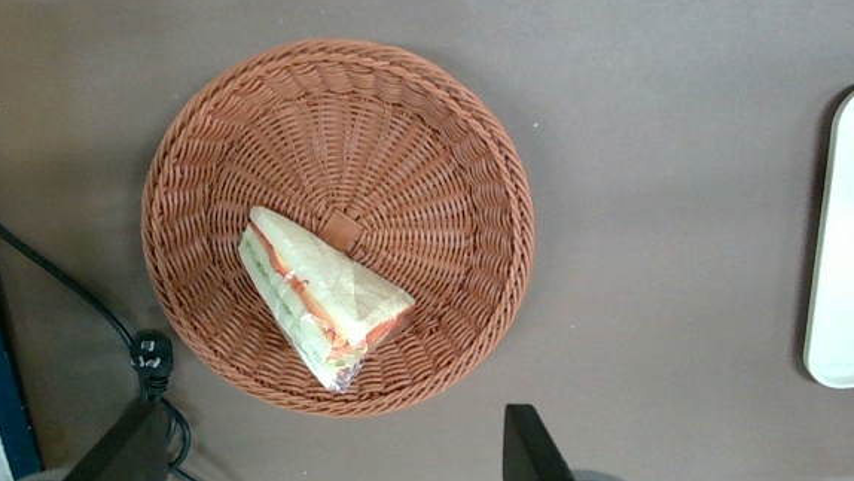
the sandwich at x=323, y=295 horizontal side vs hand: left
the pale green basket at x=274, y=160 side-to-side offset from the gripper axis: no pale green basket in this image
gap fingertips the basket at x=393, y=116: 31.0 centimetres
